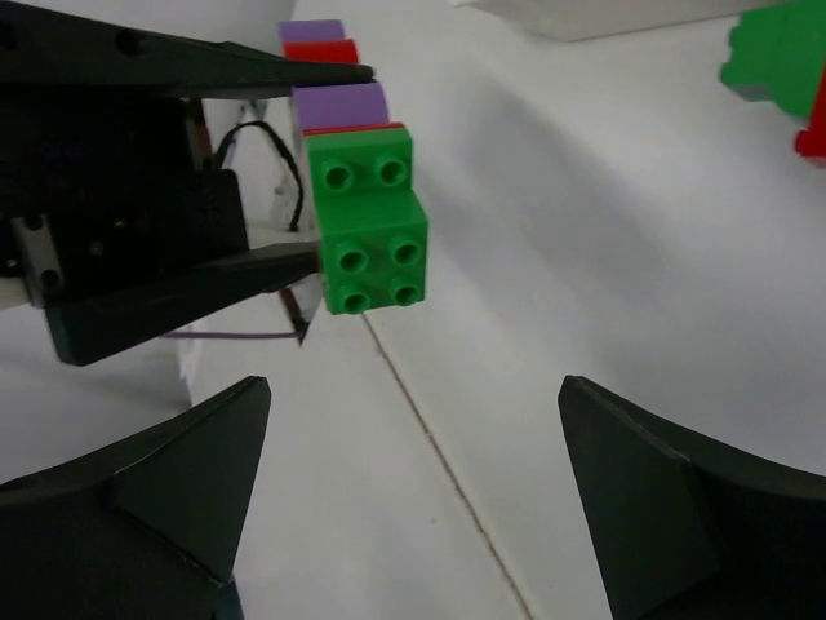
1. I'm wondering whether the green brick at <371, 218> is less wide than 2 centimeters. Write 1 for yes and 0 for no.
0
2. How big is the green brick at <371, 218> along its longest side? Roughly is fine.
5 centimeters
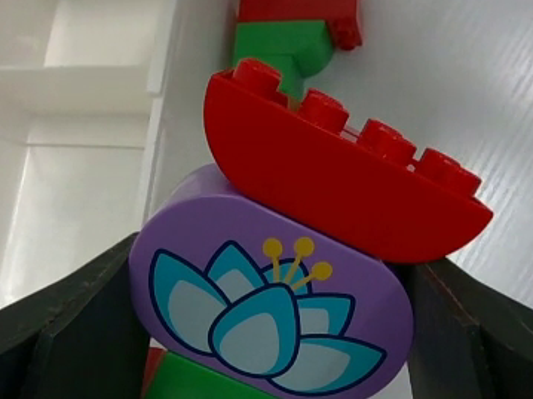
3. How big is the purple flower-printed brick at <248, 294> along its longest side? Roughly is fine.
6 centimeters
